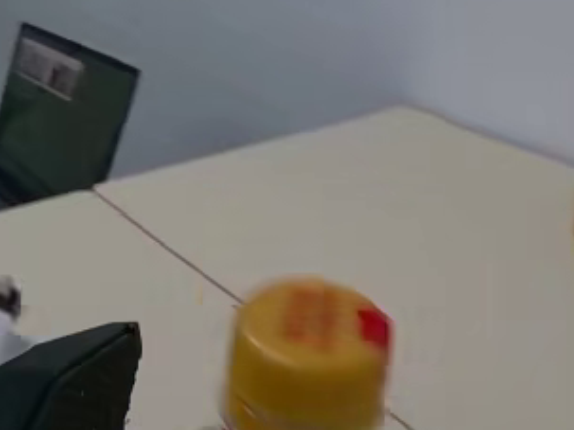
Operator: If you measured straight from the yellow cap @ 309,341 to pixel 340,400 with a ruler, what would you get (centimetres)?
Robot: Just about 1.0 centimetres.
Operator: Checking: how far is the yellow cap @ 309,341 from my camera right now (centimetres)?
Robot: 10.9 centimetres.
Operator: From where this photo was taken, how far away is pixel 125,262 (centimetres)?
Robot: Roughly 50.8 centimetres from the viewpoint.
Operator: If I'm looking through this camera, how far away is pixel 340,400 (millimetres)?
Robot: Roughly 108 millimetres.
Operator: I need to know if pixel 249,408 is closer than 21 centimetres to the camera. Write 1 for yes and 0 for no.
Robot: 1
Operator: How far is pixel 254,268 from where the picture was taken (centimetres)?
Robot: The camera is 51.0 centimetres from pixel 254,268.
